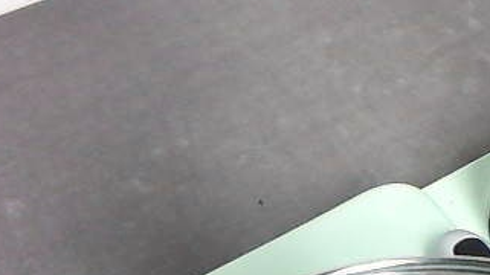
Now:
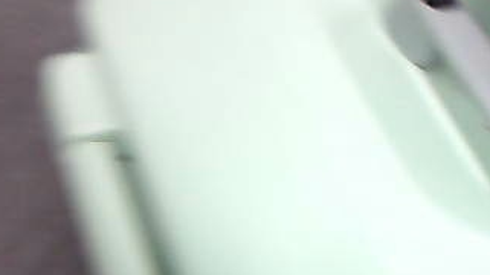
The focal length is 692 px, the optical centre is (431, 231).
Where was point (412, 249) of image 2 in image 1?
out of view
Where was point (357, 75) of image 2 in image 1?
out of view
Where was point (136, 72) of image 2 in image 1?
out of view
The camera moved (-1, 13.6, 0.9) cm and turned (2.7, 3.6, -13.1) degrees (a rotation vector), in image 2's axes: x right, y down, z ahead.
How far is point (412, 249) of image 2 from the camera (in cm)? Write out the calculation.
Same point in image 1: out of view, so can't triangulate
Estimated depth ~ 27.9 cm
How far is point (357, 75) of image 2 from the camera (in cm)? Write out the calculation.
Same point in image 1: out of view, so can't triangulate
Estimated depth ~ 32.8 cm
